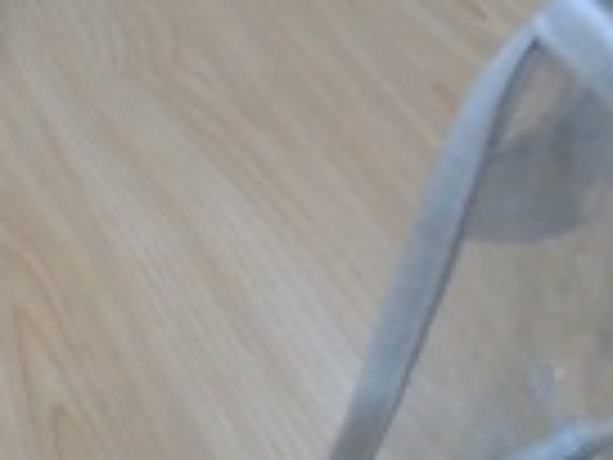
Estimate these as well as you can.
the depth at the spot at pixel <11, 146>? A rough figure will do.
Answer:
About 44 centimetres.
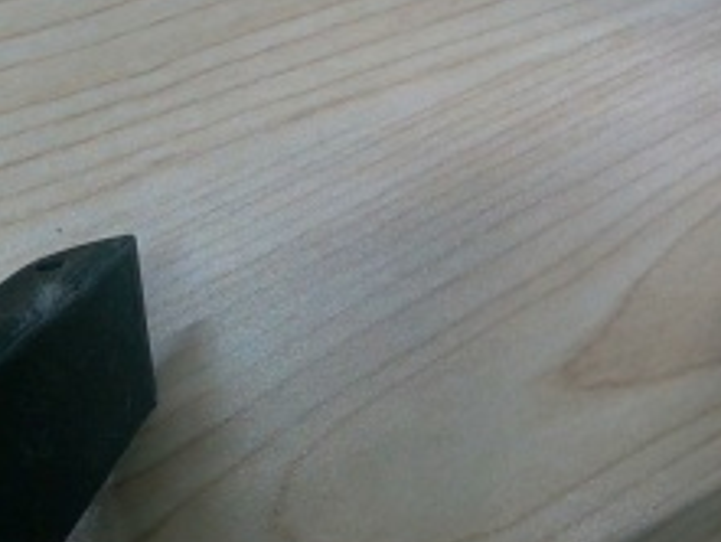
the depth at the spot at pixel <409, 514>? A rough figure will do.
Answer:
About 10 centimetres.
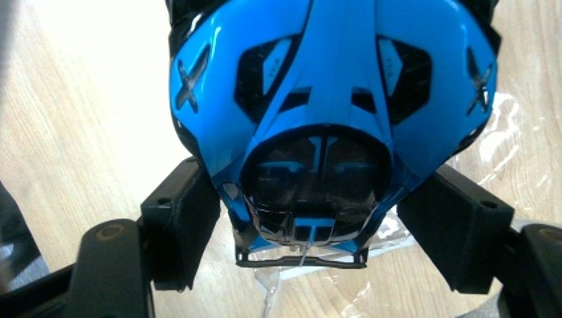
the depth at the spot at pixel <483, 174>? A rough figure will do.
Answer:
About 27 centimetres.
